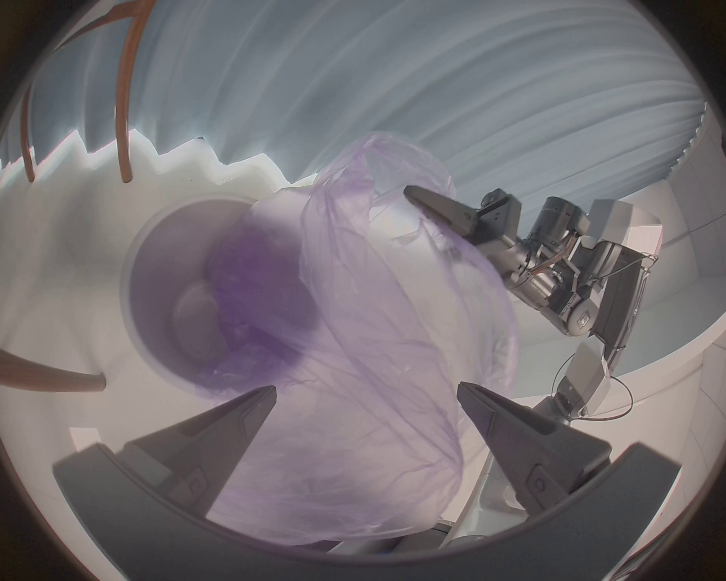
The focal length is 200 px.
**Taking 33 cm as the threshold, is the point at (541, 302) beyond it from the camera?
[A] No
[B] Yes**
A

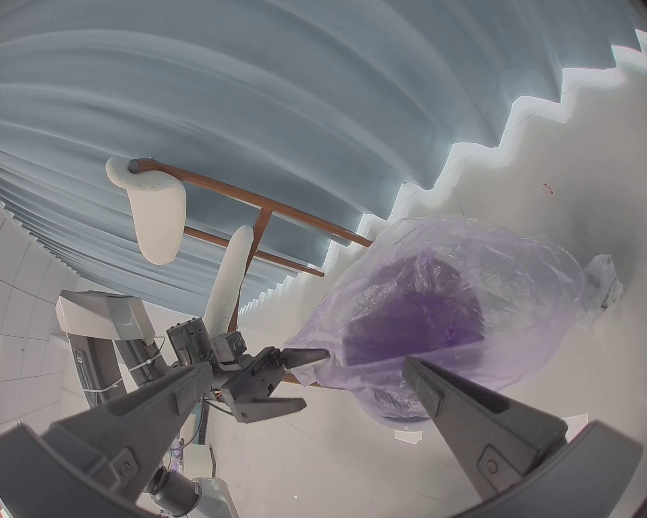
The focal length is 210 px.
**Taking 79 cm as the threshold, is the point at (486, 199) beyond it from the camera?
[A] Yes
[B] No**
B

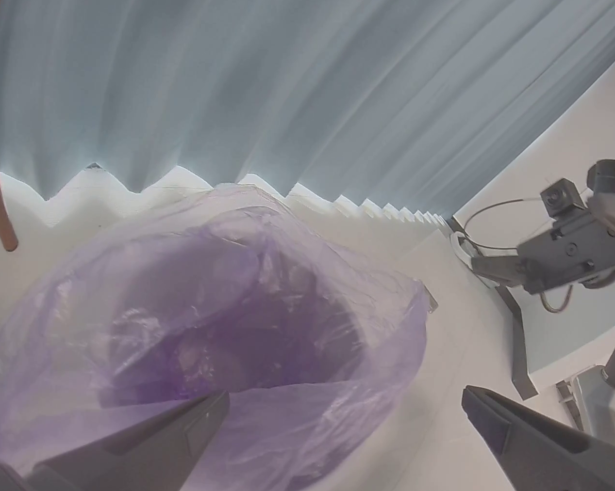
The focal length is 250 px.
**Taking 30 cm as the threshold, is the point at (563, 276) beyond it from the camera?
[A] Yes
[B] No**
B

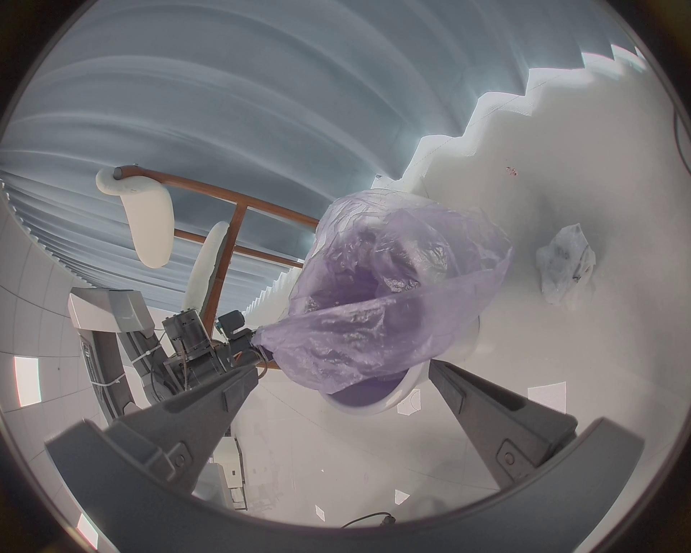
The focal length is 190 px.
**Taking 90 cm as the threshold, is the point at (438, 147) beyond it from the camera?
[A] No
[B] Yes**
A

